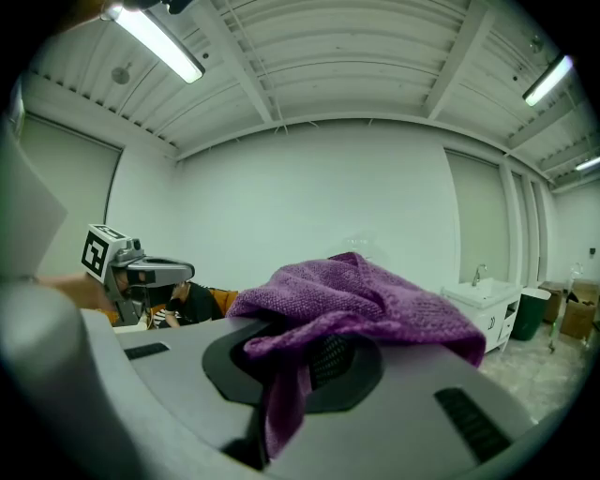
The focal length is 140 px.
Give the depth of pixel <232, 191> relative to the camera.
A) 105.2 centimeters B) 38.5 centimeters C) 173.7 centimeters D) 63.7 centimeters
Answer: C)
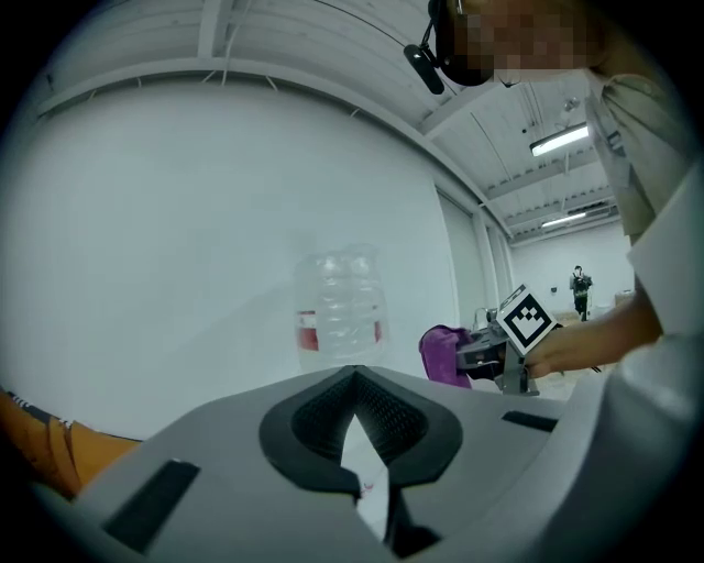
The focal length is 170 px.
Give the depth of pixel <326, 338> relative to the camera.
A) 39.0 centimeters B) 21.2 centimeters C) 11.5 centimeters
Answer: A)
